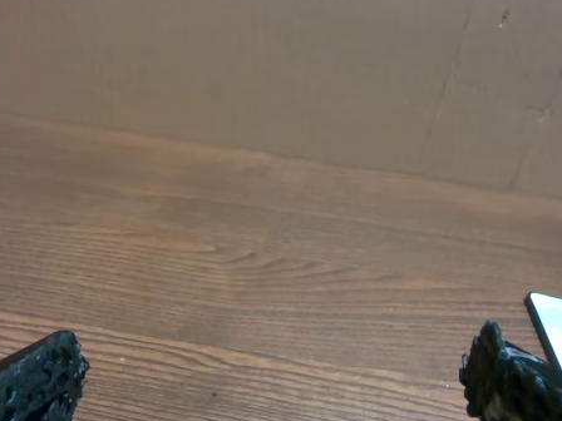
| the point at (323, 322) vs the cardboard wall near (255, 59) farther | The cardboard wall near (255, 59) |
| the point at (198, 152) camera distance | 59.6cm |
| the point at (162, 207) distance to camera | 45.4cm |
| the point at (409, 128) range from camera | 59.1cm |
| nearer of the point at (390, 300) and the point at (29, 107) | The point at (390, 300) |
| straight-line distance the cardboard wall near (255, 59) to the point at (162, 207) | 25.5cm |
| the point at (323, 174) depth estimate | 58.2cm |
| the point at (409, 128) to the point at (390, 300) straight line | 31.4cm |
